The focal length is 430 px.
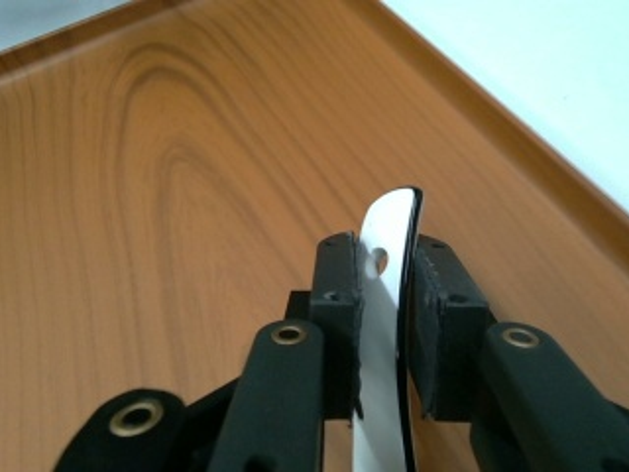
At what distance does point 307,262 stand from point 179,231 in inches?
2.14

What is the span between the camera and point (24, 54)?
0.832ft

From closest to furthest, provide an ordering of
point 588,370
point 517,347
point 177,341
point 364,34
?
point 517,347 < point 588,370 < point 177,341 < point 364,34

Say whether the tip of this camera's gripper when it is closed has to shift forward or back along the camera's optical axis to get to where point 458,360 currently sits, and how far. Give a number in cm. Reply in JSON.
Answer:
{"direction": "back", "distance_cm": 4.2}

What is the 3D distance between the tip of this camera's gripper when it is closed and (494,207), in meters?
0.06

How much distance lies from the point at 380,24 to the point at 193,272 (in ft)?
0.49

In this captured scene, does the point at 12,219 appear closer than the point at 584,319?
No

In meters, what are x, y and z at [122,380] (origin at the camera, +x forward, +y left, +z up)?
(0.138, 0.060, -0.046)

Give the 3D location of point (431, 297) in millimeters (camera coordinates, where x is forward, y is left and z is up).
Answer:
(75, -21, -11)

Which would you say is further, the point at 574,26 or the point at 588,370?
the point at 574,26

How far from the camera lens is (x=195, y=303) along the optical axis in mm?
147

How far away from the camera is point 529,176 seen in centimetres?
14.6

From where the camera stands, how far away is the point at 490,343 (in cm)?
6.3

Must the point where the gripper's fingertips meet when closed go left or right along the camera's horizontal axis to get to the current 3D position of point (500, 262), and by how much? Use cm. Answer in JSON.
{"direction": "right", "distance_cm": 4.4}

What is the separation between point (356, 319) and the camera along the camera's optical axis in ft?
0.23

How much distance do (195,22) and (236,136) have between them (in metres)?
0.11

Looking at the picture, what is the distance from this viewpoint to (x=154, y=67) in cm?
23.3

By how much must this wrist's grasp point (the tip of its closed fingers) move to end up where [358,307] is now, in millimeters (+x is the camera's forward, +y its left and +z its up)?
(-39, 7, -6)

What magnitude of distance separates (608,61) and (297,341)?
7.55 inches

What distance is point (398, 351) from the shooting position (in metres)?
0.08

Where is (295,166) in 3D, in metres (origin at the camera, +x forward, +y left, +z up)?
(0.173, 0.007, 0.028)

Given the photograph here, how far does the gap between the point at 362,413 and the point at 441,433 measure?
3.7 centimetres

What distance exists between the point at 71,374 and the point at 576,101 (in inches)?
8.33

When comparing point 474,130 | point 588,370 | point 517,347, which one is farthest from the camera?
point 474,130

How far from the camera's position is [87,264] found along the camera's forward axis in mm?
167

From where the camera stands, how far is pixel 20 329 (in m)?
0.16

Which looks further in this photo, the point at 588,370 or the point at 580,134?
the point at 580,134
